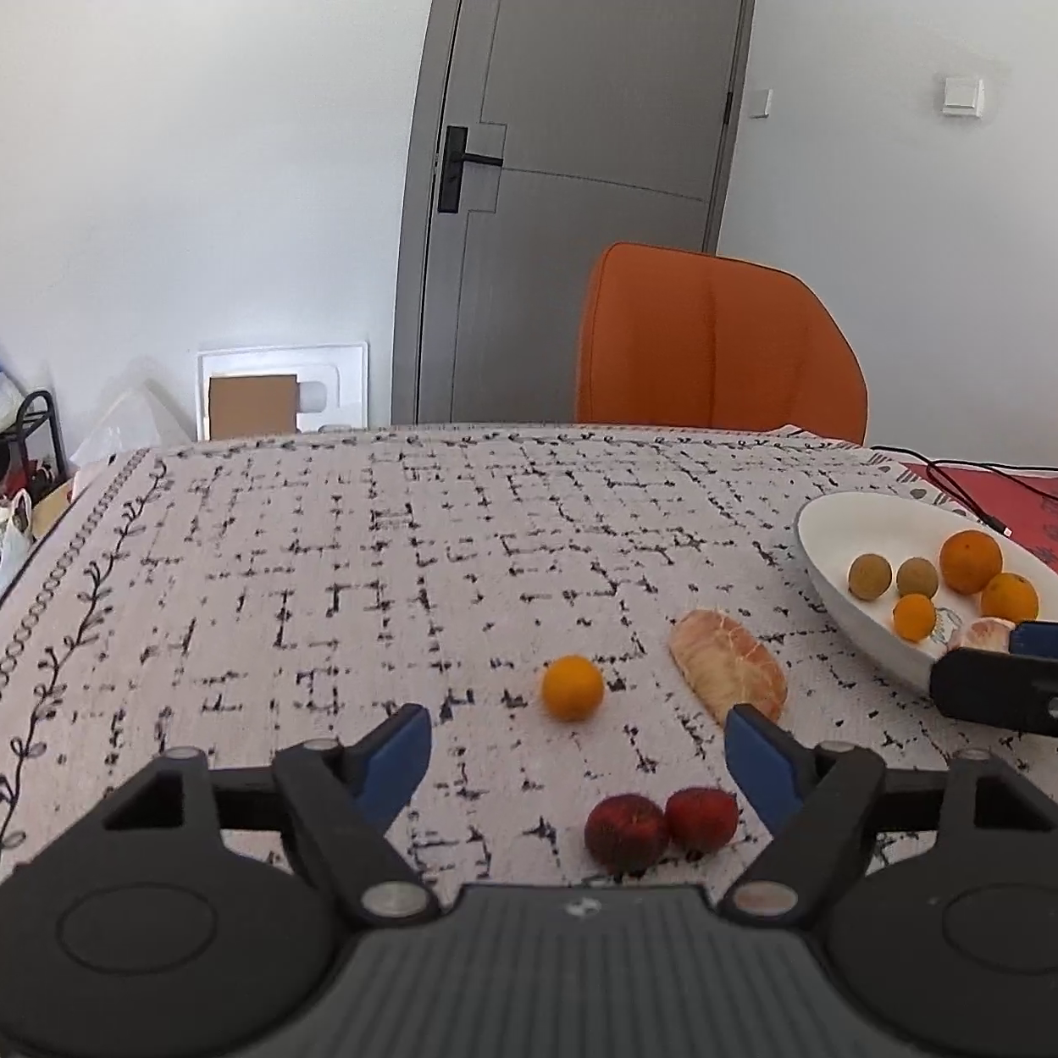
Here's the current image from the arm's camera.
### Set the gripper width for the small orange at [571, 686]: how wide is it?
Roughly 2.3 centimeters.

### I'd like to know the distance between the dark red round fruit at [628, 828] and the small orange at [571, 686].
Roughly 6.6 centimeters.

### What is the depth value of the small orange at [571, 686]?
Roughly 22.7 centimeters.

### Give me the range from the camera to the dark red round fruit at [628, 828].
Roughly 17.2 centimeters.

